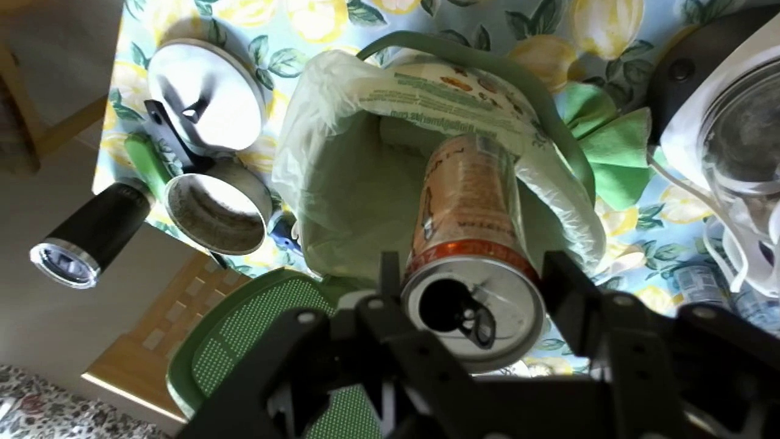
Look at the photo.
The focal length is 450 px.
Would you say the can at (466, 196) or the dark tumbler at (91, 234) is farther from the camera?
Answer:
the dark tumbler
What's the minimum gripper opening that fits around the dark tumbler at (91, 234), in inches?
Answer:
approx. 3.5 inches
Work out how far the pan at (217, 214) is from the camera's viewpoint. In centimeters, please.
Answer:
approx. 76.5 centimeters
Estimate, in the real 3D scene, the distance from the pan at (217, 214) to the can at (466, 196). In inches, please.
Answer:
approx. 26.3 inches
